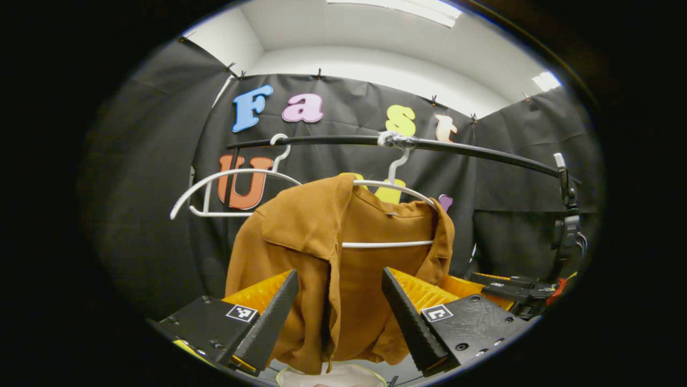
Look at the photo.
Which is farther out, the rail at (472, 151) or pixel (466, 206)? pixel (466, 206)
I'd like the distance from the camera to pixel (226, 170). 0.614 m
Pick the nearer of pixel (408, 151) and pixel (414, 101). pixel (408, 151)
Estimate how far the rail at (472, 151) lies from pixel (226, 170) in the physical scene. 0.818 m
Please tell me whether pixel (232, 231) or pixel (386, 101) is farther from the camera. pixel (386, 101)
Say the depth of pixel (468, 263). 0.698 m
